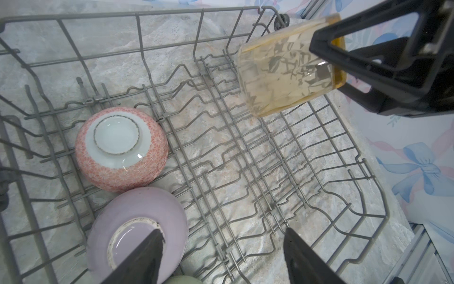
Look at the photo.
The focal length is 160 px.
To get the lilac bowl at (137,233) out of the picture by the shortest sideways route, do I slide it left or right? left
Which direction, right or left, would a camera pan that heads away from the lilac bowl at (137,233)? right
